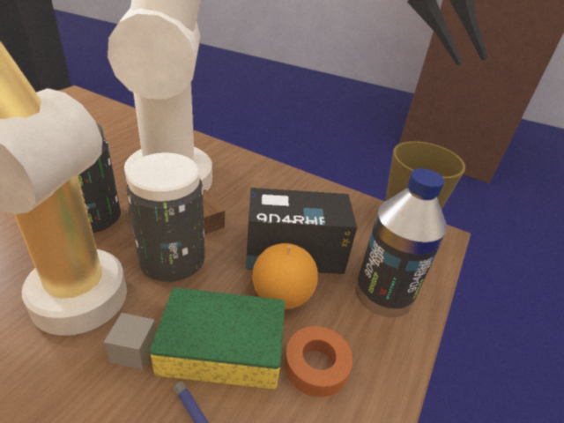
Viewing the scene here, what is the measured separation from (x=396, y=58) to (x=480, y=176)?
1154 mm

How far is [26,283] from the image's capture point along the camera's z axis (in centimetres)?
39.2

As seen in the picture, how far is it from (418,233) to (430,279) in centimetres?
14.8

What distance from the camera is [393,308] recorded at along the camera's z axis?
17.14 inches

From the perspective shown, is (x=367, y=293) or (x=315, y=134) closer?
(x=367, y=293)

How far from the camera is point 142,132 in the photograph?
528mm

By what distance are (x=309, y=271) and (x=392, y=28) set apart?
255.9 centimetres

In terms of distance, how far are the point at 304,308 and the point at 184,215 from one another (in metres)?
0.165

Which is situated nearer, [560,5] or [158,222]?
[158,222]

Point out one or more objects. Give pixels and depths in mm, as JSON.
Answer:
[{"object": "jar", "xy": [166, 215], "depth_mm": 391}, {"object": "block", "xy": [130, 341], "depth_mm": 356}, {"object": "bottle", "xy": [402, 246], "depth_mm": 383}, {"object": "box", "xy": [302, 226], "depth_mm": 440}]

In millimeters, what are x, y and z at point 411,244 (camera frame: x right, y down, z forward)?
(121, 31, 379)

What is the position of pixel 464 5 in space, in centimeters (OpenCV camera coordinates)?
(21.7, -24.4, 47.8)

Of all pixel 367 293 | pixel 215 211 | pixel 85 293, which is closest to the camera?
pixel 85 293

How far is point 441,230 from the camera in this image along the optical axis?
38.3 centimetres

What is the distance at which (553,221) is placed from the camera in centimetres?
168.1

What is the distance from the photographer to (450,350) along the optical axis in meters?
1.134

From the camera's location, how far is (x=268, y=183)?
62.8 centimetres

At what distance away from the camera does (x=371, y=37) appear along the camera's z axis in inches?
103.76
